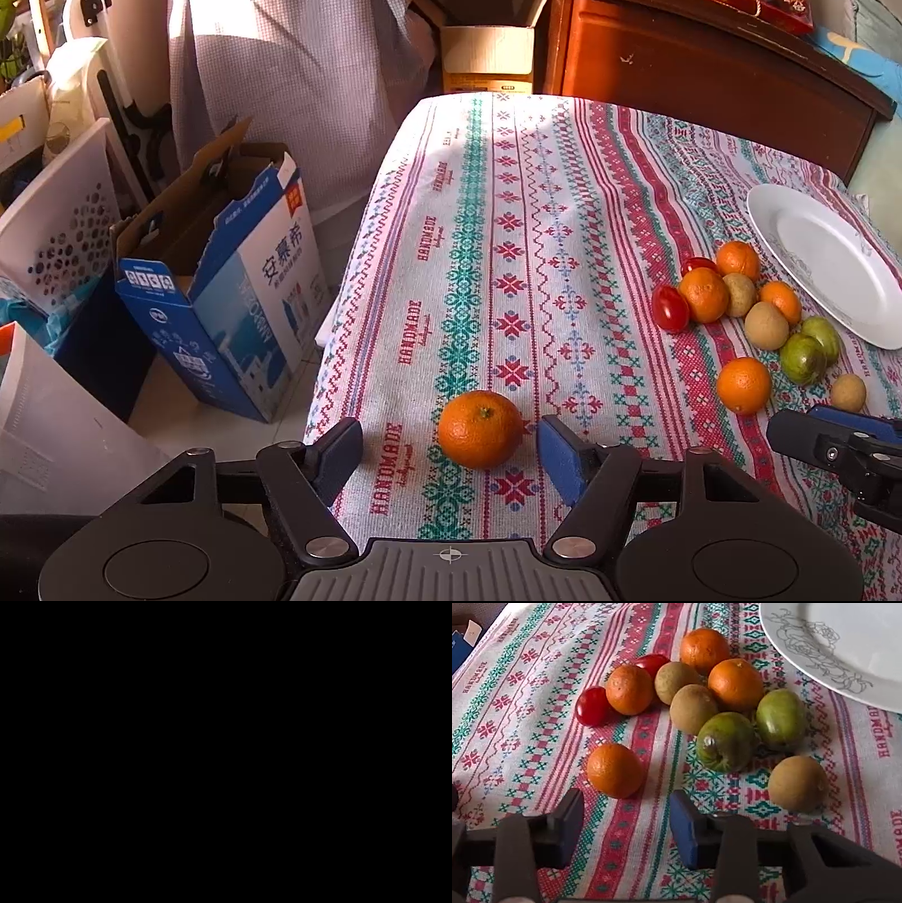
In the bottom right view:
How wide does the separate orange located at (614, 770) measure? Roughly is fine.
31 mm

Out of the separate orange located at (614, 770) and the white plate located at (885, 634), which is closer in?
The separate orange

